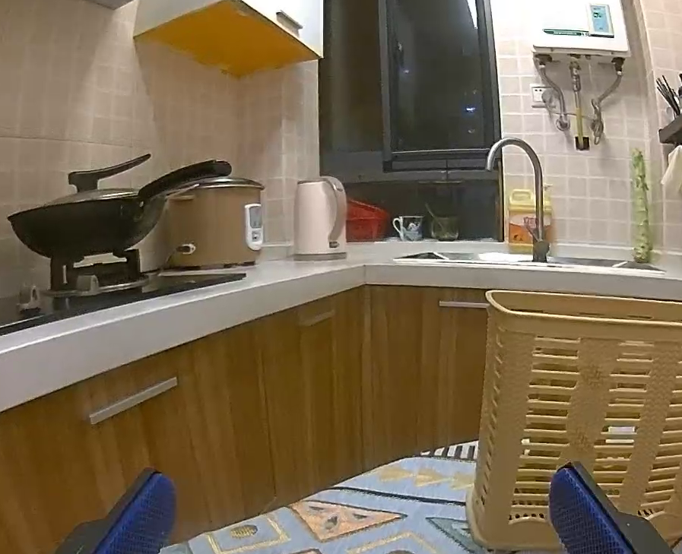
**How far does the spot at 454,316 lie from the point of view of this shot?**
108.8 cm

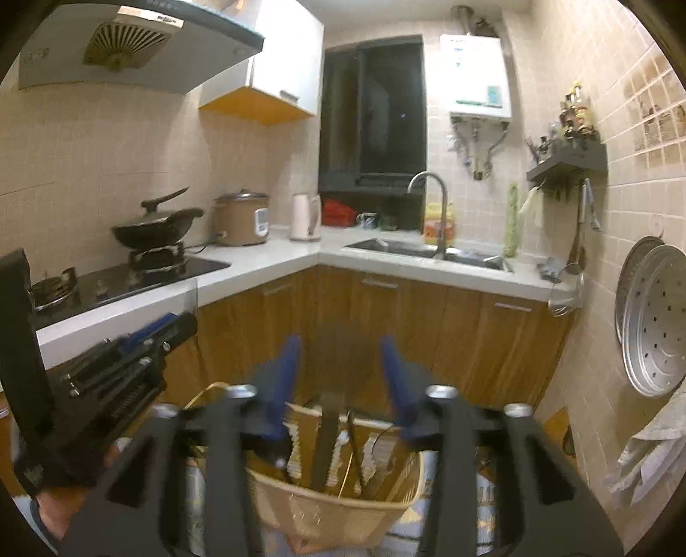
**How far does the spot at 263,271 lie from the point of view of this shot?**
78.3 cm

